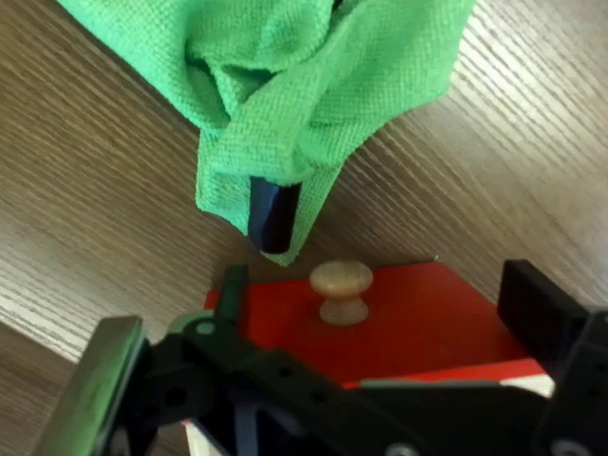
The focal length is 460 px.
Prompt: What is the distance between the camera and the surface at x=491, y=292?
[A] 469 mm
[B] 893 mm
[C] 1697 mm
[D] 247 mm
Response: [D] 247 mm

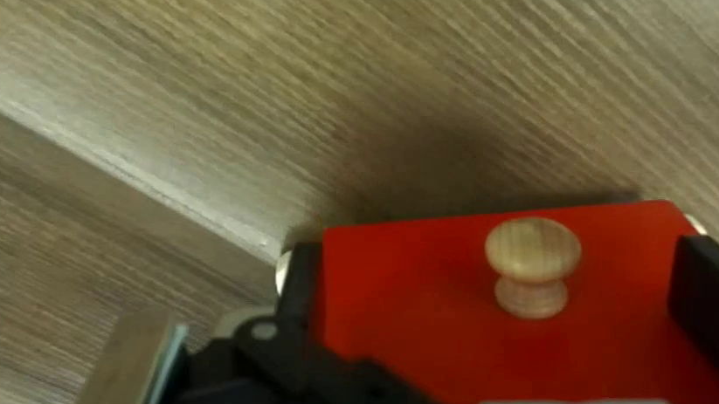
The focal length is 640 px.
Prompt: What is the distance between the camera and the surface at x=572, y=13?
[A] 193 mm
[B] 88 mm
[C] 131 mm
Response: [A] 193 mm

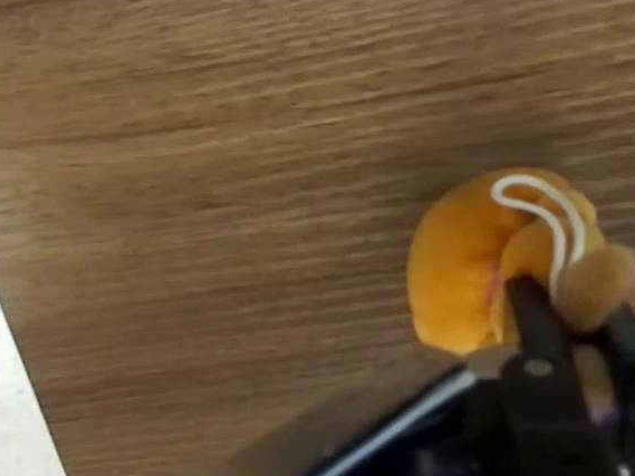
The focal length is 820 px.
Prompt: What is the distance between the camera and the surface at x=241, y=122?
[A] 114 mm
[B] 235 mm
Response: [B] 235 mm

